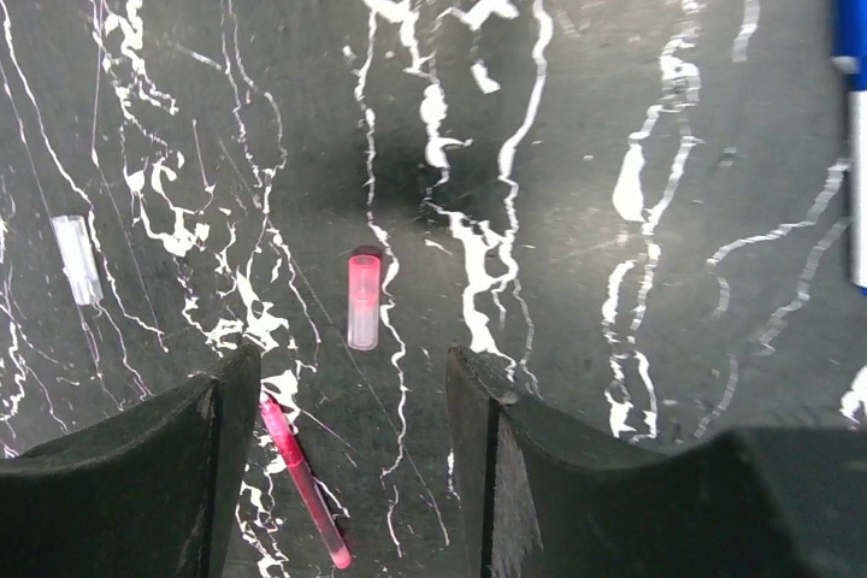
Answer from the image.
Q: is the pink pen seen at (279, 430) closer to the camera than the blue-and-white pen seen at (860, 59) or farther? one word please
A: farther
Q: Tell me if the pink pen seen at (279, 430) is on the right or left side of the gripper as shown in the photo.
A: left
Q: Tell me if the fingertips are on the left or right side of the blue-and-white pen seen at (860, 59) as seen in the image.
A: left
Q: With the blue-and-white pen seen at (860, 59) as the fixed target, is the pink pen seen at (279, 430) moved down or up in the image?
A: up
